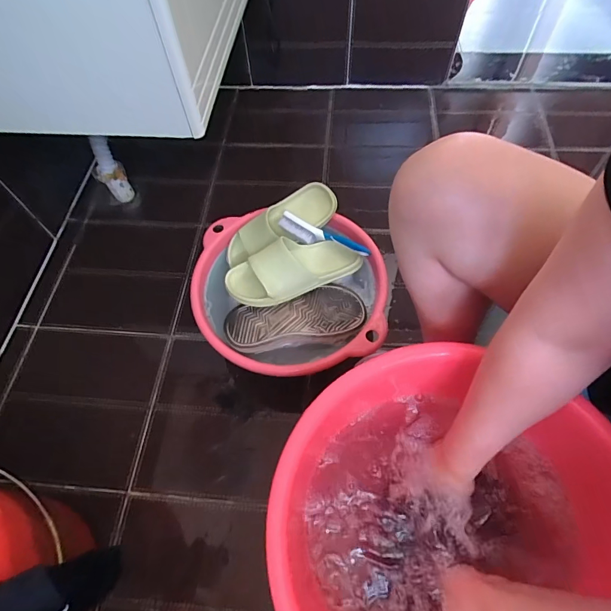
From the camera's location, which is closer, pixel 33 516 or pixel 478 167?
pixel 478 167

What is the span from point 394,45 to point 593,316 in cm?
107.2

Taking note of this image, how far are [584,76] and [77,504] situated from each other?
169.3 centimetres

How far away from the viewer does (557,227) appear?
0.365 m

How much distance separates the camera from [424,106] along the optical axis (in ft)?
3.901

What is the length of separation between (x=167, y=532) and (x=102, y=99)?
879mm

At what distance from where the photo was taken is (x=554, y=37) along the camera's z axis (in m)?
1.888

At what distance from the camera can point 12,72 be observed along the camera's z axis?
50.8cm

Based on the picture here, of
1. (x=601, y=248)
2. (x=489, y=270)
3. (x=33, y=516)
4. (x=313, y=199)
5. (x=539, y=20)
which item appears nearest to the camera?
(x=601, y=248)

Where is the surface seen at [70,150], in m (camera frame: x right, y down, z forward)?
(-0.545, -0.358, 0.885)

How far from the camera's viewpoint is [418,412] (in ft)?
1.721

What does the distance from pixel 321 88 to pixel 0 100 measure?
904 mm

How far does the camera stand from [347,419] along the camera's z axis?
0.514m

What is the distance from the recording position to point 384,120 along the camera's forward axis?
1176 mm

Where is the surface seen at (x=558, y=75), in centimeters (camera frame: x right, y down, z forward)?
(77.6, -70.5, 117.0)

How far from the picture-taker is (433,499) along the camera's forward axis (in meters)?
0.468

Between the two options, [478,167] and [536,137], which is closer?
[478,167]

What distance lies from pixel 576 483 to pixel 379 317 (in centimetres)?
33.8

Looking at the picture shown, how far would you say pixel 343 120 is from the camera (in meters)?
1.113

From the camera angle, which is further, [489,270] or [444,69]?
[444,69]

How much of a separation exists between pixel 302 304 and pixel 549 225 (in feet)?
1.288

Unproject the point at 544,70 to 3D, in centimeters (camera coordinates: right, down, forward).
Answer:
(73.3, -72.1, 116.9)

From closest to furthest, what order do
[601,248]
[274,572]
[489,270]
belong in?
1. [601,248]
2. [274,572]
3. [489,270]
